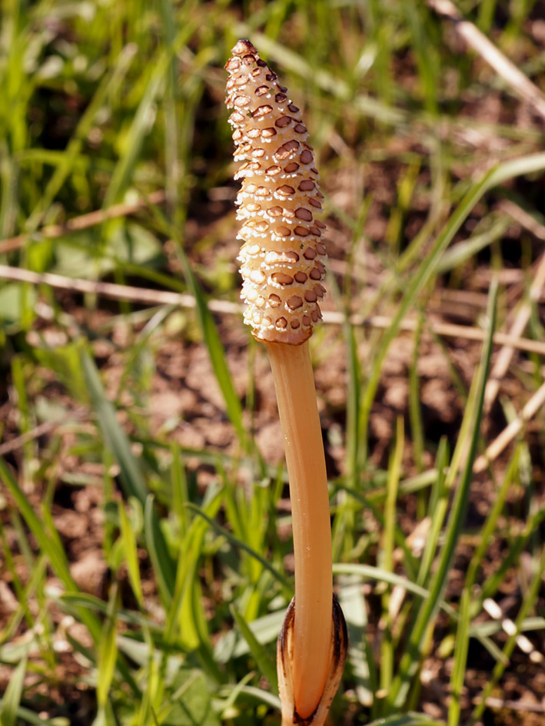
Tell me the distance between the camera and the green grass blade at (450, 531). about 15.1 centimetres
